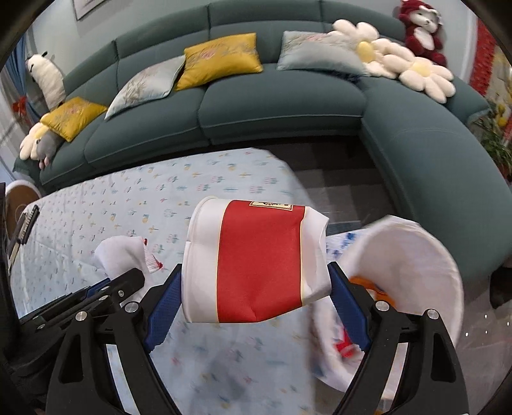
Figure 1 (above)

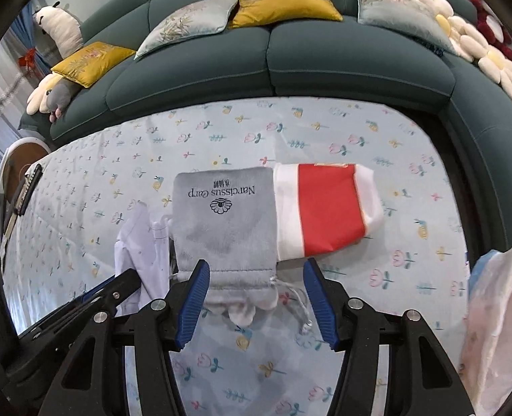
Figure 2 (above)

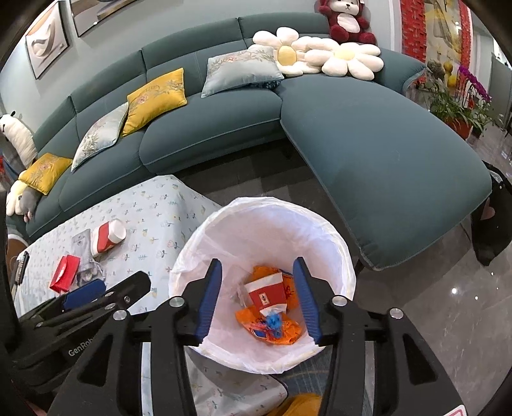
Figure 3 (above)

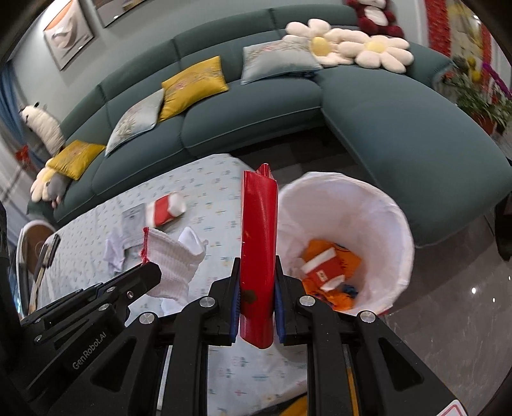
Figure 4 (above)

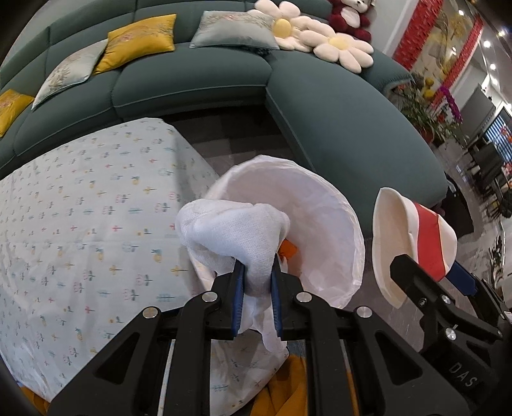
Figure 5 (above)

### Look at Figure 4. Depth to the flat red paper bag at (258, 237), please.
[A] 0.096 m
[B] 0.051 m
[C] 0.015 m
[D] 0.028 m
A

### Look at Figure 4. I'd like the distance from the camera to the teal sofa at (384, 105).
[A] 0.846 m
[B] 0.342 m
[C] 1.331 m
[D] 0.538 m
D

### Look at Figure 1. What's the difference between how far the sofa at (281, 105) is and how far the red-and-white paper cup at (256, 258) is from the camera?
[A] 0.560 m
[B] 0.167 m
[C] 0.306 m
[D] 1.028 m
A

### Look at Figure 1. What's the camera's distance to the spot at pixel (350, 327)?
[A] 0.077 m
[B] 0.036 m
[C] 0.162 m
A

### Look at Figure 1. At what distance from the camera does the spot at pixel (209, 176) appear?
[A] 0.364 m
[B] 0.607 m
A

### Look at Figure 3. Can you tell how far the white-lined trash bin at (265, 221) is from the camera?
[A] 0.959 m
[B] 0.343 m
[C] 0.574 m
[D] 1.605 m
B

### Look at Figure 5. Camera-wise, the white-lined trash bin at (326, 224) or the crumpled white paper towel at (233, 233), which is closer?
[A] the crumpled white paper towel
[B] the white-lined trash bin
A

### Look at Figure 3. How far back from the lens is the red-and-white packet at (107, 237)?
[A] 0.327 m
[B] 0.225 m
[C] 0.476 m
A

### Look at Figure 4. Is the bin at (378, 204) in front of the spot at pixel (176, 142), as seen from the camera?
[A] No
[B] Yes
B

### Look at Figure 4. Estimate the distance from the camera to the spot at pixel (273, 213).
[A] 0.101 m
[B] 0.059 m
A

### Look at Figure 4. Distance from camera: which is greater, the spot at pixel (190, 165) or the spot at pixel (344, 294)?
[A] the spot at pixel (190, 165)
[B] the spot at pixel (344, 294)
A

